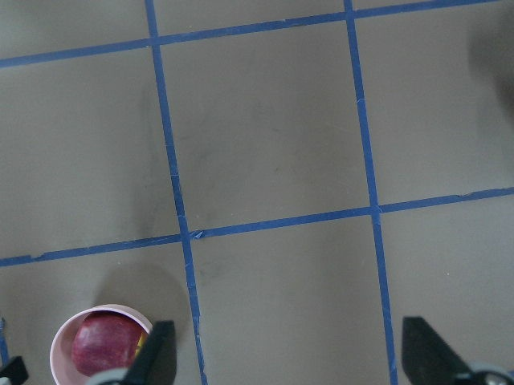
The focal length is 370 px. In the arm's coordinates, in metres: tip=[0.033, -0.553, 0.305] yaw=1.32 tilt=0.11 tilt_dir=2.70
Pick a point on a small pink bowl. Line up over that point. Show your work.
Small pink bowl: pixel (65, 373)
Where the gripper would land: (265, 242)
Gap right in the image ≈ -0.230 m
Gap up in the image ≈ -0.137 m
Image right, in the arm's axes = (cos(yaw), sin(yaw)) = (cos(1.32), sin(1.32)) = (0.248, 0.969)
Image up, in the arm's axes = (-sin(yaw), cos(yaw)) = (-0.969, 0.248)
Move = gap right × image right + gap up × image up = -0.230 × (0.248, 0.969) + (-0.137) × (-0.969, 0.248) = (0.076, -0.257) m
Goal = tip + move = (0.033, -0.553) + (0.076, -0.257) = (0.109, -0.810) m
Length of the move = √(0.076² + (-0.257)²) = 0.268 m
Lined up to begin with (within 0.02 m)? 0.268 ≥ 0.02, so no
